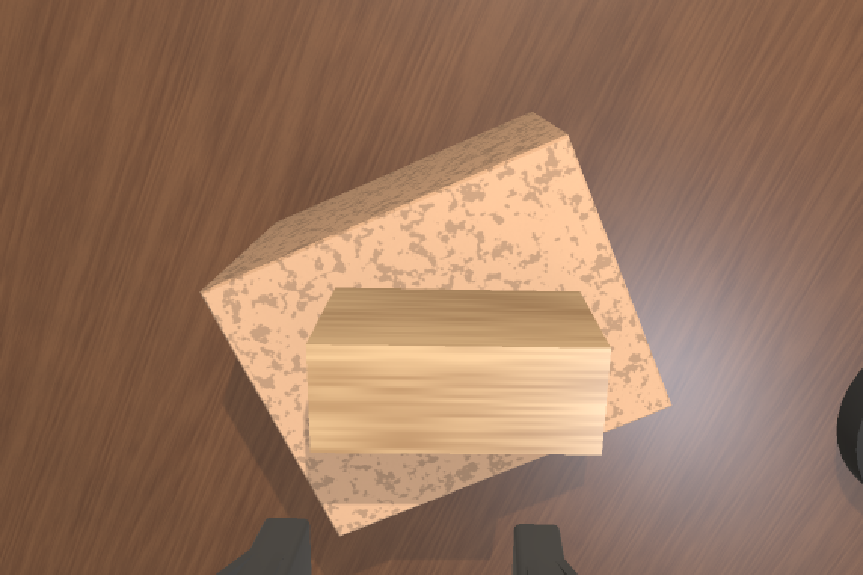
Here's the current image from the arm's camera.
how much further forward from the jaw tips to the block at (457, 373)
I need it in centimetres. 5.7
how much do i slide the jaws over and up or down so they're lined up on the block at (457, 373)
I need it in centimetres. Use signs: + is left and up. [-0.5, 0.7]
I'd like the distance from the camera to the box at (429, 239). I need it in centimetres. 20.1
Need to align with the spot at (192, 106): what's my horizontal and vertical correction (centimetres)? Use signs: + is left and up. [10.5, 6.6]
